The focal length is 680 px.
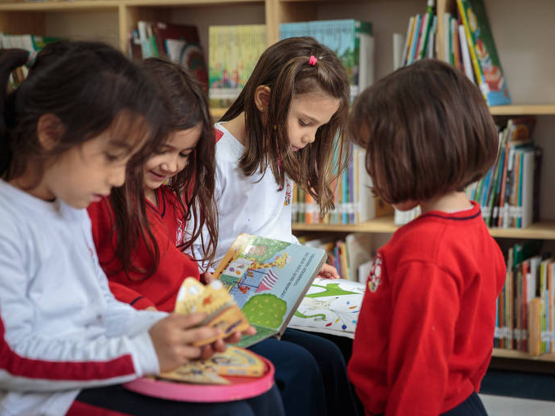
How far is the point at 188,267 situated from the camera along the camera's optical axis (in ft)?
4.29

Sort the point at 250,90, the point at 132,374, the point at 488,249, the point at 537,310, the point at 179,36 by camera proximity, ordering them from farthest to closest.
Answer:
the point at 179,36 → the point at 537,310 → the point at 250,90 → the point at 488,249 → the point at 132,374

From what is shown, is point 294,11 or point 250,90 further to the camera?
point 294,11

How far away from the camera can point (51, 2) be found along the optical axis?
8.53ft

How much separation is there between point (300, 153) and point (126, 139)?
0.86m

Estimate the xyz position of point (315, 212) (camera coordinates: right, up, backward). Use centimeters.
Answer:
(14, -2, -243)

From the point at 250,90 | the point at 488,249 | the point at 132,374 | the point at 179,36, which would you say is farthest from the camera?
the point at 179,36

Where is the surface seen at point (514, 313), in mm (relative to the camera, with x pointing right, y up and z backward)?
(792, -351, -2265)

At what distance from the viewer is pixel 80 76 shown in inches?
36.2

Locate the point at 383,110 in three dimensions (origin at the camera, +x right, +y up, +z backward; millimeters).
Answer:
(161, 149, -1034)

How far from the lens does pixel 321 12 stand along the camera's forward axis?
8.57 ft

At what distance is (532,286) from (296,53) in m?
1.21

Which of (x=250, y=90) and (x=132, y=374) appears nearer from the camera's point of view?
(x=132, y=374)

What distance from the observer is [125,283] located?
122 centimetres

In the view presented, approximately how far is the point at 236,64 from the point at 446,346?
5.41 ft

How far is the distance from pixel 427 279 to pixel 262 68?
0.82 meters

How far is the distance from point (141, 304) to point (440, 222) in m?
0.51

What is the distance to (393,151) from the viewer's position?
3.34ft

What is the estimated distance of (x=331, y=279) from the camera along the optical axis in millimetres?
1596

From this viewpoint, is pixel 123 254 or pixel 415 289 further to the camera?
pixel 123 254

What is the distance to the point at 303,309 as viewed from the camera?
1.43 metres

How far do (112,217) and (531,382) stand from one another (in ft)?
5.48

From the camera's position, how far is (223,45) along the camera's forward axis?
2.44 metres
